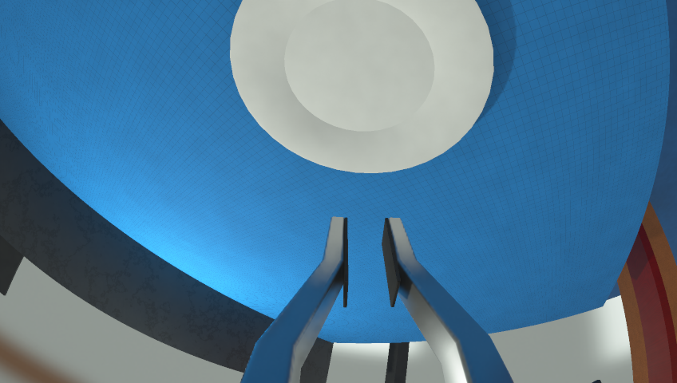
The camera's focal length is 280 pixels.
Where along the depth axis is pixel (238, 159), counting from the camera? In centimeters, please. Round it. 36 cm
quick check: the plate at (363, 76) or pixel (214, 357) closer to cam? the plate at (363, 76)
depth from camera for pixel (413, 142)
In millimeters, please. 276 mm
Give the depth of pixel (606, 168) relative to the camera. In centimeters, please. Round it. 25 cm
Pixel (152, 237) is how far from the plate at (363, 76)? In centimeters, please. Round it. 70 cm
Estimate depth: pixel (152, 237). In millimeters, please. 648 mm
